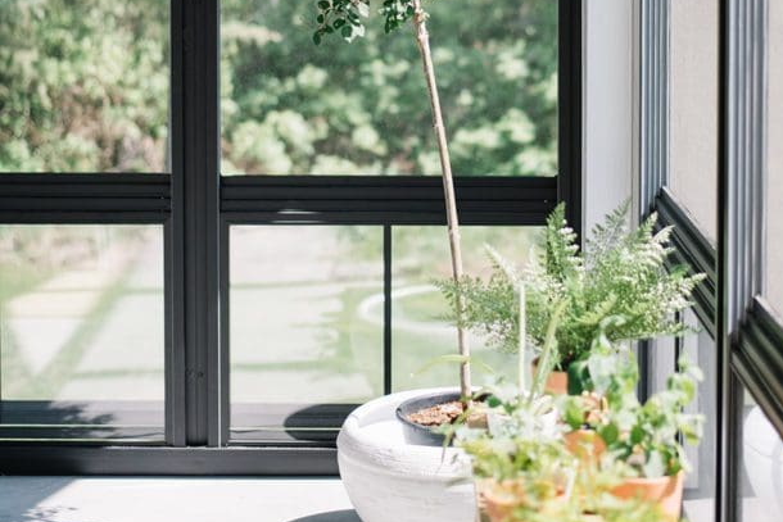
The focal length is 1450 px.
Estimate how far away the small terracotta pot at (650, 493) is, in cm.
234.6
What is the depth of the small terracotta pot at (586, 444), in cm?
253.1
